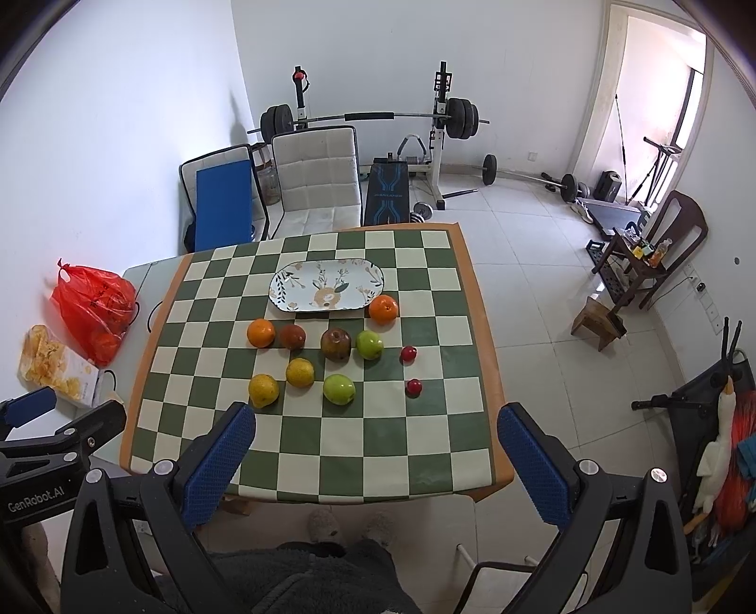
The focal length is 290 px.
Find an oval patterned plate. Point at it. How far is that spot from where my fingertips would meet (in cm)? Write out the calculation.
Where the fingertips would meet: pixel (377, 400), depth ≈ 12.9 cm
Oval patterned plate: pixel (326, 286), depth ≈ 69.1 cm
Ahead = object depth - fingertip depth = 69.1 - 12.9 = 56.2 cm
Right of the fingertips ≈ -11.8 cm
Down from the fingertips ≈ -11.9 cm
Distance = √(ahead² + right² + down²) = √(56.2² + (-11.8)² + (-11.9)²) = 58.6 cm
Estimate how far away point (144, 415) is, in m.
0.507
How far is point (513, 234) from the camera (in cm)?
189.5
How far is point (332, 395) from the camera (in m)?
0.515
